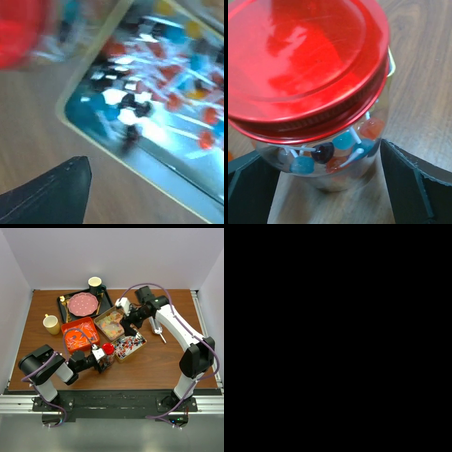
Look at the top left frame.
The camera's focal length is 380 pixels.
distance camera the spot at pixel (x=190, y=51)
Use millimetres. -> Around 290 millimetres.
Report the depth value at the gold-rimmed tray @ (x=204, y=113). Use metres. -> Around 0.299 metres.
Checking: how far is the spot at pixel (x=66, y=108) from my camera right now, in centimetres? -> Around 33.8 centimetres.
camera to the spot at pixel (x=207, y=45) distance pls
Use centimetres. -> Around 28.6 centimetres.
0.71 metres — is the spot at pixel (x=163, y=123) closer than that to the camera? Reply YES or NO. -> YES.
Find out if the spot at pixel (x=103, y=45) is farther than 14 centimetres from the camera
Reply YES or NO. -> YES.
